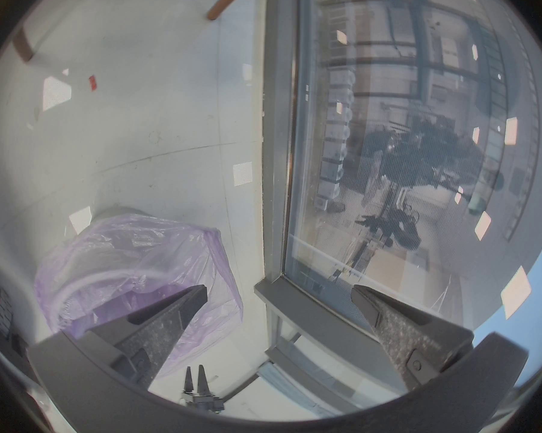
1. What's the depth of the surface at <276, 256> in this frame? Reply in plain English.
The estimated depth of the surface at <276, 256> from the camera is 28.7in.
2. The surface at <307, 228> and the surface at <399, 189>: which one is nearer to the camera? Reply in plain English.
In the depth comparison of the surface at <307, 228> and the surface at <399, 189>, the closer one is the surface at <399, 189>.
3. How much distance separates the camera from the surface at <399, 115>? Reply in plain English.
The distance between the camera and the surface at <399, 115> comes out to 10.3in.
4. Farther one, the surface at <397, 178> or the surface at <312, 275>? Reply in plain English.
In this photo, of the surface at <397, 178> and the surface at <312, 275>, the more distant one is the surface at <312, 275>.
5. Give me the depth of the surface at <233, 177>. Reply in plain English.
Seen from the camera, the surface at <233, 177> lies at a depth of 17.9in.
